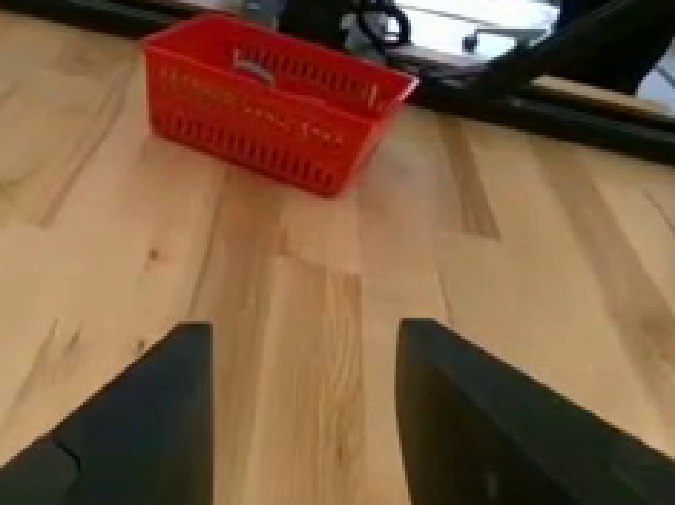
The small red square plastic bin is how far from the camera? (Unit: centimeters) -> Approximately 53.5 centimetres
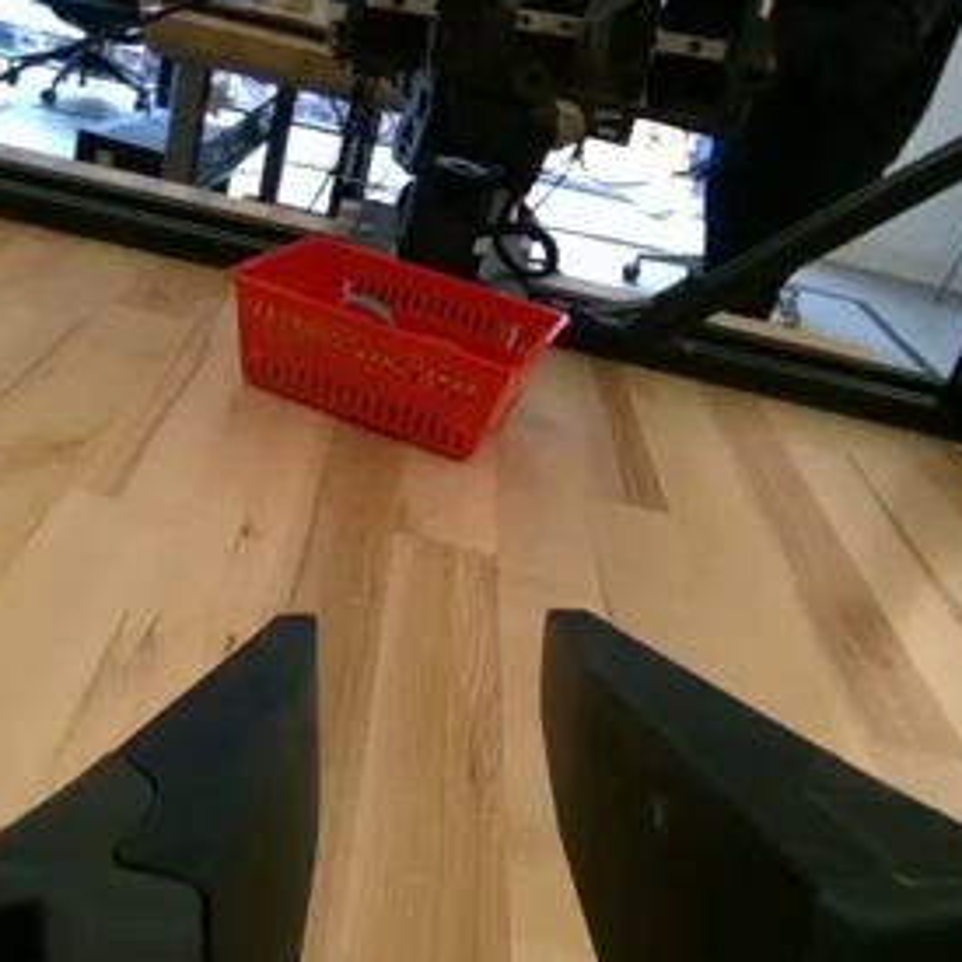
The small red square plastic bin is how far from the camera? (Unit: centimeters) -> Approximately 53.4 centimetres
